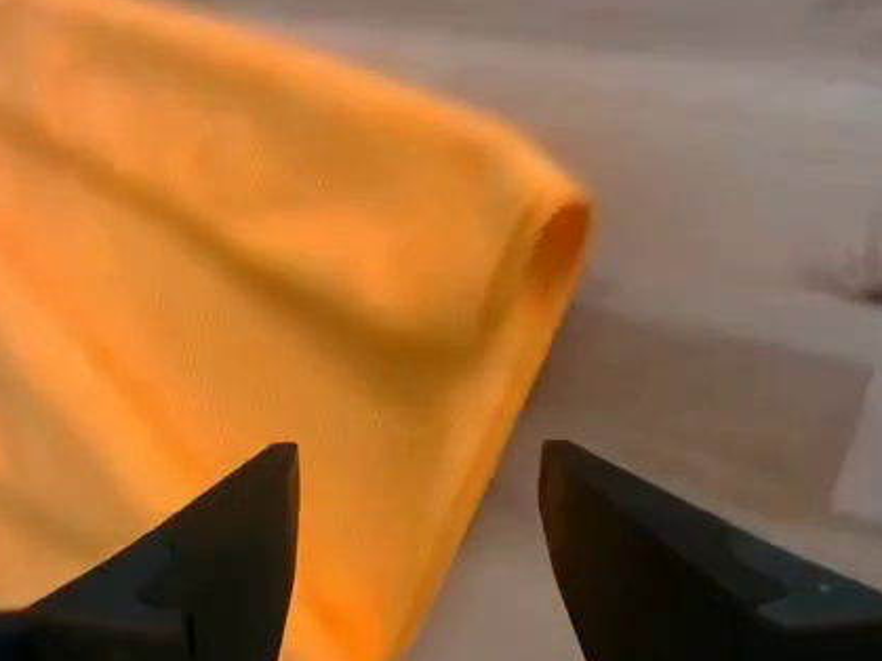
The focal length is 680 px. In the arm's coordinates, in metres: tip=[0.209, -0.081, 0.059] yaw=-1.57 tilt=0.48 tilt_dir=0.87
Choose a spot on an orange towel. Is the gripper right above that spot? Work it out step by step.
Orange towel: at (116, 268)
Where the gripper would land: (502, 413)
Gap right in the picture ≈ -0.119 m
Gap up in the picture ≈ 0.038 m
Picture right, in the arm's axes = (cos(yaw), sin(yaw)) = (cos(-1.57), sin(-1.57)) = (0.001, -1.000)
Picture up, in the arm's axes = (-sin(yaw), cos(yaw)) = (1.000, 0.001)
Move = gap right · picture right + gap up · picture up = -0.119 · (0.001, -1.000) + 0.038 · (1.000, 0.001) = (0.038, 0.119) m
New position = tip + move = (0.209, -0.081) + (0.038, 0.119) = (0.247, 0.038) m
Distance to move = √(0.038² + 0.119²) = 0.125 m
Lined up (within 0.02 m)? 0.125 ≥ 0.02, so no
